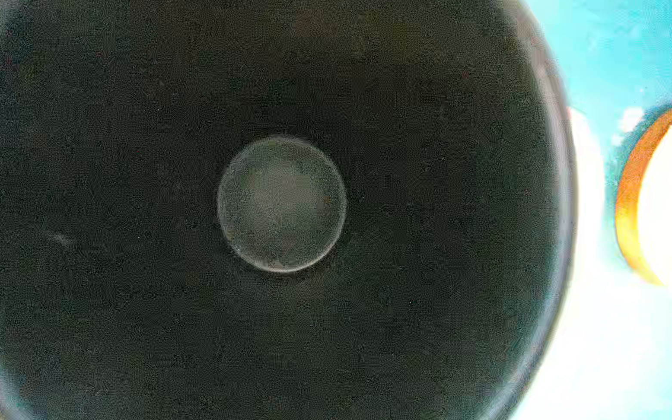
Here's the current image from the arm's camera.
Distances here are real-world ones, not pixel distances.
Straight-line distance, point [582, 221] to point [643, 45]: 9 cm.
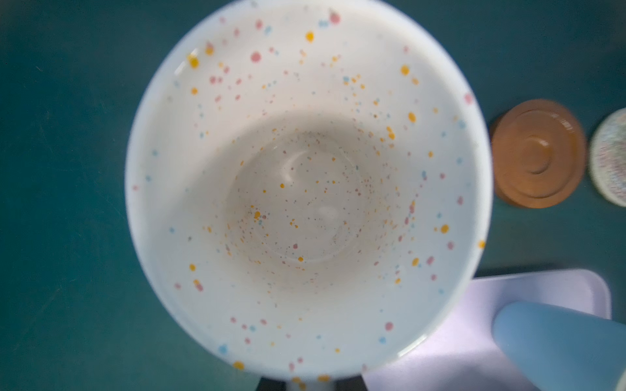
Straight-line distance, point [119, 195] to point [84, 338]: 14 cm.
